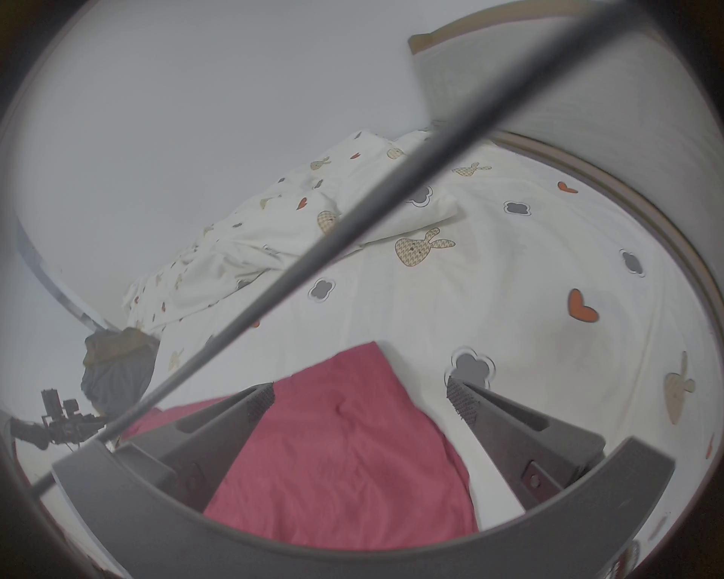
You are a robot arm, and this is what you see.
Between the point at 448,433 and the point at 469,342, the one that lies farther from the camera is the point at 469,342.
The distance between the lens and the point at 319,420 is 17 centimeters.
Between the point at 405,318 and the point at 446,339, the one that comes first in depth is the point at 446,339.
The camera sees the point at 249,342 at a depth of 29 centimeters.
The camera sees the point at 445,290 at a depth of 22 centimeters.
